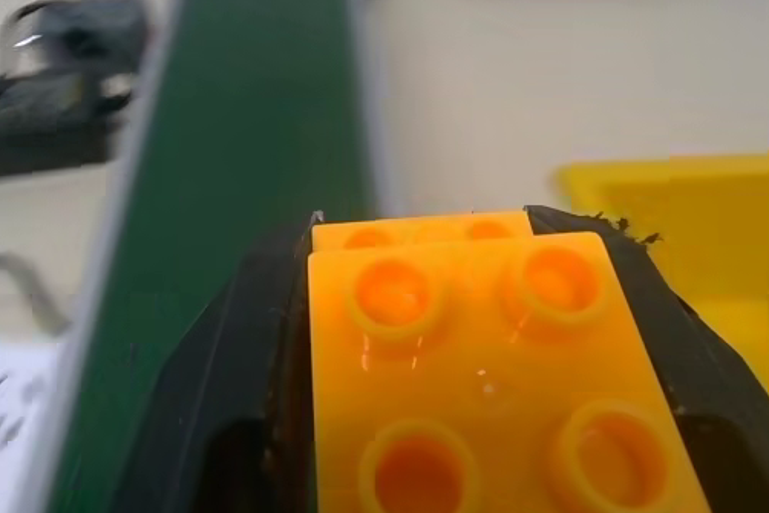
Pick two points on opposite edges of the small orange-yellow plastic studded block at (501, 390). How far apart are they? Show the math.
True size ~ 3.5 cm
Opposite edges: (315, 398), (658, 385)
Size in the image = sqrt((658 - 315)**2 + (398 - 385)**2) = 343 px
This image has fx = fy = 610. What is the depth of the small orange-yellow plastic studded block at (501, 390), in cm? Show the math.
Distance from the camera = focal length * true size / size in the image = 610 * 3.5 / 343 = 6.2 cm
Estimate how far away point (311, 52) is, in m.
0.269
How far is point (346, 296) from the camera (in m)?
0.068
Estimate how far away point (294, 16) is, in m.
0.293
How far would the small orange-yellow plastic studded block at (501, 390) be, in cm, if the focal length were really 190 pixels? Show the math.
Distance from the camera = focal length * true size / size in the image = 190 * 3.5 / 343 = 1.9 cm
